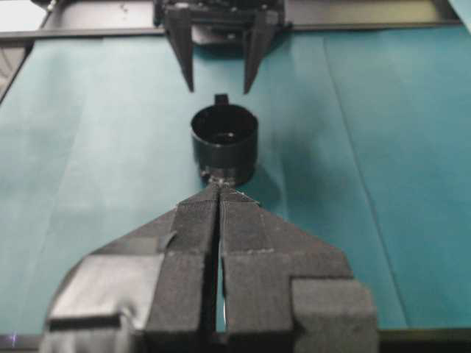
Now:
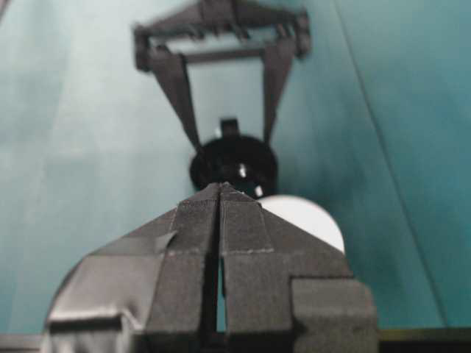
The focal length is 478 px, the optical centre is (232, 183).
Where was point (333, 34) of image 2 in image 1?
[332, 107]
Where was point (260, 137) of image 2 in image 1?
hidden
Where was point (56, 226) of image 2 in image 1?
[58, 279]
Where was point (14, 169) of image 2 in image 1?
[20, 220]
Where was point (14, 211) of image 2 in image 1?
[17, 261]
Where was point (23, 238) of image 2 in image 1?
[25, 289]
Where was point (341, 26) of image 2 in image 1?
[341, 101]
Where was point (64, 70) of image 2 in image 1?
[76, 127]
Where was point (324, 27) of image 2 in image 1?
[325, 101]
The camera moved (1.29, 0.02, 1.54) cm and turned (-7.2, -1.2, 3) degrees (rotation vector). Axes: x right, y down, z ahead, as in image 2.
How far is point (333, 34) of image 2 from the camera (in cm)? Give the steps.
Same point in image 1: (332, 107)
Lens distortion: small
Without the rotation = (332, 107) rotated by (7.2, 1.2, -3) degrees = (340, 38)
Shift in x = 340 - 333 = 7 px, too small to triangulate
Depth by eye ≈ 57.5 cm
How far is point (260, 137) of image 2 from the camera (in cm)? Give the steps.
Same point in image 1: hidden, so can't triangulate
Depth by eye ≈ 47.5 cm
